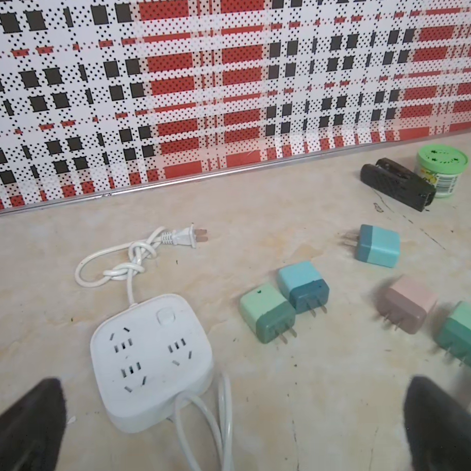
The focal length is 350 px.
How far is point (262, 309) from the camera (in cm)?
34.7
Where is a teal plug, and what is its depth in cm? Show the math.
Pixel: (303, 287)
Opposite edges: (287, 300), (321, 277)
Size in pixels = √((321 - 287)² + (300 - 277)²) = 41 px
True size ≈ 4.4 cm
Distance = focal length × true size / size in pixels = 350 × 4.4 / 41 = 37.6 cm
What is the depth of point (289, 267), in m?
0.392
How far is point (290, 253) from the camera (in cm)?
44.5
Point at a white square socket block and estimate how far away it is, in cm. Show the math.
Pixel: (149, 347)
Opposite edges: (124, 311), (172, 405)
Size in pixels = √((172 - 124)² + (405 - 311)²) = 106 px
True size ≈ 9.7 cm
Distance = focal length × true size / size in pixels = 350 × 9.7 / 106 = 32.0 cm
